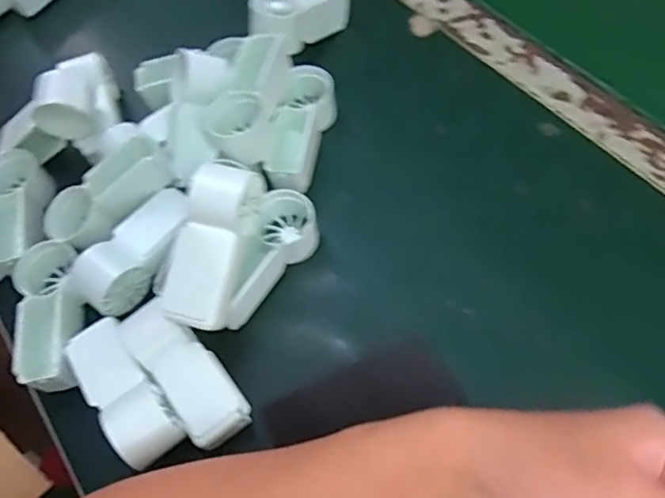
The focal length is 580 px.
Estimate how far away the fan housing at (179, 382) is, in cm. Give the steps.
Opposite edges: (140, 307), (231, 437)
Real span ~ 9.2 cm
Span in the image = sqrt((231 - 140)**2 + (437 - 307)**2) = 159 px
Depth = focal length * real span / span in the image = 580 * 9.2 / 159 = 33.6 cm
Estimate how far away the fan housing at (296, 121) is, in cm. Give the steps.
Opposite edges: (321, 68), (278, 188)
Real span ~ 9.3 cm
Span in the image = sqrt((321 - 278)**2 + (188 - 68)**2) = 127 px
Depth = focal length * real span / span in the image = 580 * 9.3 / 127 = 42.5 cm
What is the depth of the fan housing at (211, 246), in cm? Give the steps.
Opposite edges: (233, 167), (186, 324)
Real span ~ 9.3 cm
Span in the image = sqrt((233 - 186)**2 + (324 - 167)**2) = 164 px
Depth = focal length * real span / span in the image = 580 * 9.3 / 164 = 32.9 cm
